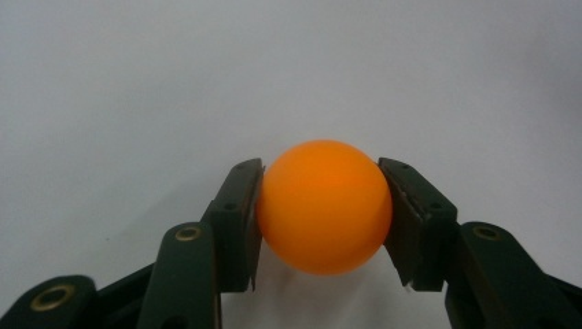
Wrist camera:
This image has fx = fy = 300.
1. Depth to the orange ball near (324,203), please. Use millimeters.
66 millimeters
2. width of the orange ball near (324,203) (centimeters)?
3.4 centimeters
